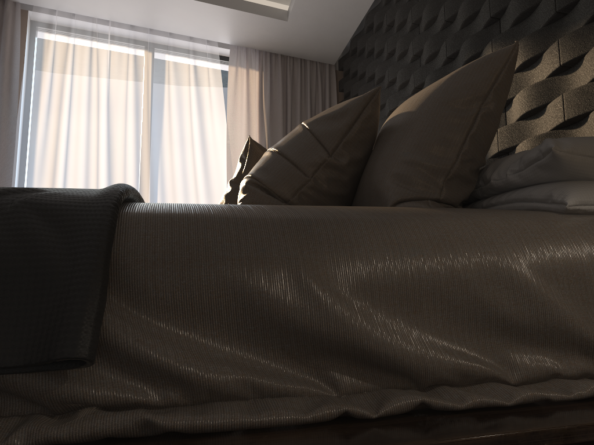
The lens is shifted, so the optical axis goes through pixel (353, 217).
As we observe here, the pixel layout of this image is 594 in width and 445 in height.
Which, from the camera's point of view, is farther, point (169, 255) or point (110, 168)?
point (110, 168)

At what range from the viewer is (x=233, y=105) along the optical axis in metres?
4.22

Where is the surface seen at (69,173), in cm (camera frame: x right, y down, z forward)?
(-201, -31, 362)

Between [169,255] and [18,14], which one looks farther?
[18,14]

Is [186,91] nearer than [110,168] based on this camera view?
No

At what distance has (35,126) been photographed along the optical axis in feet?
11.8

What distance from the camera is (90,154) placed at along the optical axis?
3676 mm

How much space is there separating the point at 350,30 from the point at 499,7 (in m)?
2.13

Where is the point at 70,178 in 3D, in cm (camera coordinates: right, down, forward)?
(-200, -28, 362)

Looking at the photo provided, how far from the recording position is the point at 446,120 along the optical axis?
4.45 feet

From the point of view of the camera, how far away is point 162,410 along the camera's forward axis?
26.0 inches

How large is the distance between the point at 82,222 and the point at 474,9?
2.13m

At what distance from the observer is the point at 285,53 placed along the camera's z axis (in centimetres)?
446

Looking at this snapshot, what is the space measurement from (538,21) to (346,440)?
1811mm

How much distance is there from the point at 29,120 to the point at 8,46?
0.52 m

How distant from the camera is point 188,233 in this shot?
745 millimetres

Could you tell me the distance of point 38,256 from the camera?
0.64m

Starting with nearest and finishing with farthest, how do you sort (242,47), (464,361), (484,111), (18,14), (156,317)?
(156,317) < (464,361) < (484,111) < (18,14) < (242,47)

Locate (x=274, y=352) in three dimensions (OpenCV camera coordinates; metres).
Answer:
(-0.12, 0.20, 0.74)

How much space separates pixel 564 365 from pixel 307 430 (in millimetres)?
452

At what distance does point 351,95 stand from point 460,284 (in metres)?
3.51

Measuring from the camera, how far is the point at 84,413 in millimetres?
618

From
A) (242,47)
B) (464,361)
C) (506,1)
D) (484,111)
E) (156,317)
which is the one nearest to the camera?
(156,317)
